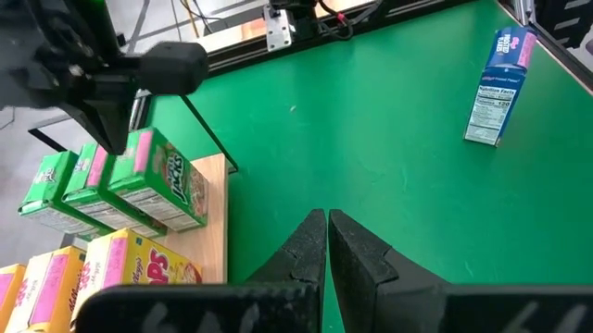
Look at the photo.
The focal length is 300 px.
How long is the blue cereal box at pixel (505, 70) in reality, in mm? 138 mm
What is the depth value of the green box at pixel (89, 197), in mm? 302 mm
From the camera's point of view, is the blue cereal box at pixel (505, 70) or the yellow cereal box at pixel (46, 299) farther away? The blue cereal box
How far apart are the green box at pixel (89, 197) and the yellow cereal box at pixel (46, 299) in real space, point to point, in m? 0.100 m
